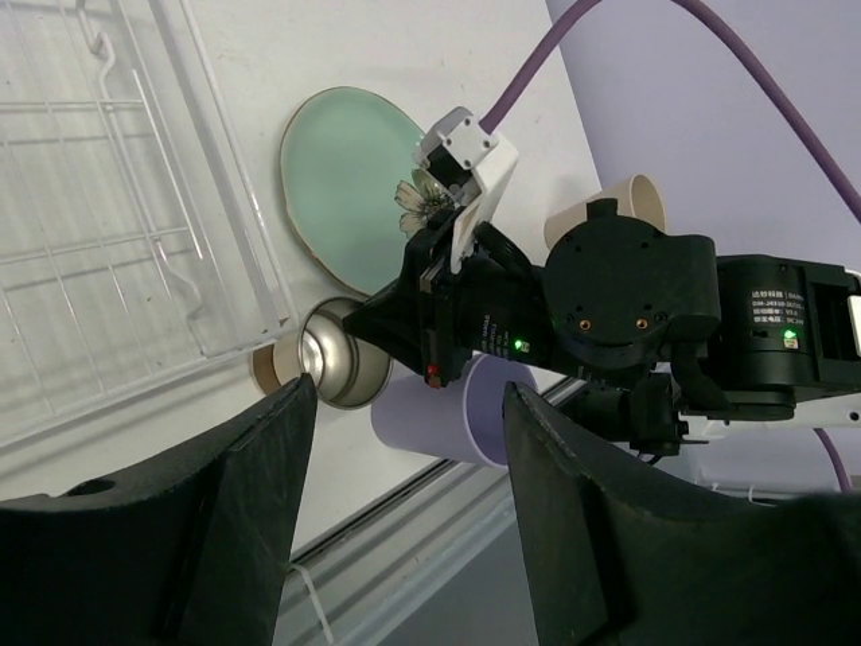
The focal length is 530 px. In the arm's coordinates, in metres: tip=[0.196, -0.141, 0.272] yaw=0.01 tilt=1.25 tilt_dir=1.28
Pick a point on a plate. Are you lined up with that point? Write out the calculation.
Plate: at (347, 144)
Spot straight below the gripper: (149, 426)
Gap right in the image ≈ 0.128 m
Gap up in the image ≈ 0.261 m
Image right, in the arm's axes = (cos(yaw), sin(yaw)) = (cos(0.01), sin(0.01)) = (1.000, 0.010)
Image up, in the arm's axes = (-sin(yaw), cos(yaw)) = (-0.010, 1.000)
Move = gap right · image right + gap up · image up = 0.128 · (1.000, 0.010) + 0.261 · (-0.010, 1.000) = (0.125, 0.262) m
Goal = tip + move = (0.196, -0.141) + (0.125, 0.262) = (0.321, 0.121) m
Length of the move = √(0.125² + 0.262²) = 0.290 m
Lined up (within 0.02 m)? 0.290 ≥ 0.02, so no
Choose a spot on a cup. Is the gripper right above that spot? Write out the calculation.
Cup: at (452, 423)
Spot straight below the gripper: (149, 426)
Gap right in the image ≈ 0.168 m
Gap up in the image ≈ 0.008 m
Image right, in the arm's axes = (cos(yaw), sin(yaw)) = (cos(0.01), sin(0.01)) = (1.000, 0.010)
Image up, in the arm's axes = (-sin(yaw), cos(yaw)) = (-0.010, 1.000)
Move = gap right · image right + gap up · image up = 0.168 · (1.000, 0.010) + 0.008 · (-0.010, 1.000) = (0.168, 0.010) m
Goal = tip + move = (0.196, -0.141) + (0.168, 0.010) = (0.364, -0.131) m
Length of the move = √(0.168² + 0.010²) = 0.168 m
Lined up (within 0.02 m)? 0.168 ≥ 0.02, so no
